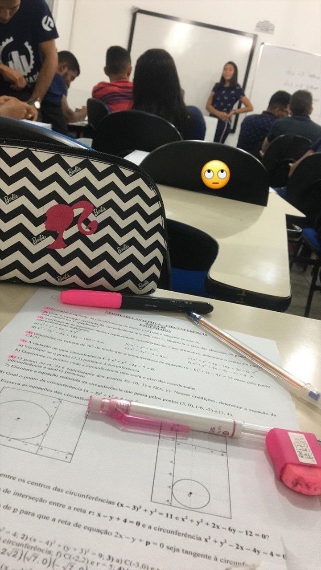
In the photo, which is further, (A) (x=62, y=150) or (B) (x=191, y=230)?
(B) (x=191, y=230)

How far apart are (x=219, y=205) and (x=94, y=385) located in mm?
906

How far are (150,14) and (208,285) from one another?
531cm

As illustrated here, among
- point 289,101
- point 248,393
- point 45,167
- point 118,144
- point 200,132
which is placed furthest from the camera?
point 289,101

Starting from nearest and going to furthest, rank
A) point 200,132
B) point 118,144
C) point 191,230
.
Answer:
point 191,230 < point 118,144 < point 200,132

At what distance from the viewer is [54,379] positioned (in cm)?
39

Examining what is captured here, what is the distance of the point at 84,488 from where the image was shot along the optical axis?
293 millimetres

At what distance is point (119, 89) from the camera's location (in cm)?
264

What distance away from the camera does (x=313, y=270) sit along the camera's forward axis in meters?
2.40

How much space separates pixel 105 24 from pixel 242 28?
158cm

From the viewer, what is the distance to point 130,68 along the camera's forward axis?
293 cm

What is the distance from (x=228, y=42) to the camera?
17.0 feet

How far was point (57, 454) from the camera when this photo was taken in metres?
0.31

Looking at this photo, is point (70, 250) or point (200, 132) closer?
point (70, 250)

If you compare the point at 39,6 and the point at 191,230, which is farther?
the point at 39,6

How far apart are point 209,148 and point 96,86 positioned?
1.88 m

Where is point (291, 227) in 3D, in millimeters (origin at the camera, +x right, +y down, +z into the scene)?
(533, -233, 1804)

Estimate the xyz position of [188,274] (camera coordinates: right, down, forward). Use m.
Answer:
(0.07, -0.03, 1.14)

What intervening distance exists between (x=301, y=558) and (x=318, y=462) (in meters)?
0.07

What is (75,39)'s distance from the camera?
16.6 ft

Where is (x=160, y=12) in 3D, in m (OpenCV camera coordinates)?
(0.00, -3.11, 5.05)

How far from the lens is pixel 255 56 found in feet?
17.2

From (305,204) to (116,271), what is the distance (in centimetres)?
221
